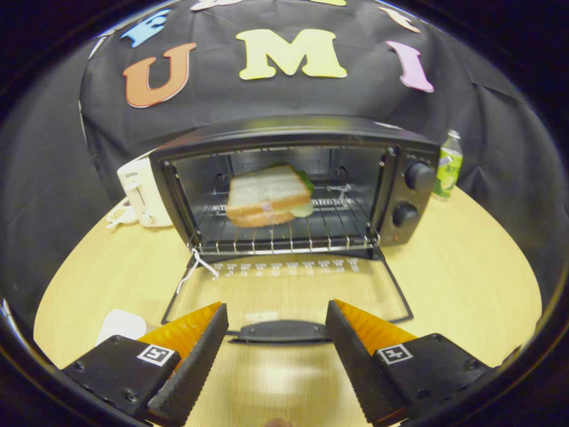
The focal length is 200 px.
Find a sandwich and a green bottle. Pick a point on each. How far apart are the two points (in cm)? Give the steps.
Sandwich: at (276, 199), depth ≈ 22.4 cm
Green bottle: at (447, 184), depth ≈ 32.4 cm
Offset in the image plane ≈ 39.4 cm
Depth offset = 32.4 - 22.4 = 10.0 cm
Straight-line distance = √(offset in the image plane² + depth offset²) = √(39.4² + 10.0²) = 40.6 cm
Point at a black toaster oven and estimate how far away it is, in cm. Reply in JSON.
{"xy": [367, 160], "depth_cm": 22.6}
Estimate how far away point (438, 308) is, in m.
0.170
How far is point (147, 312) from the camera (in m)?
0.207
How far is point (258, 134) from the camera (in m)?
0.164
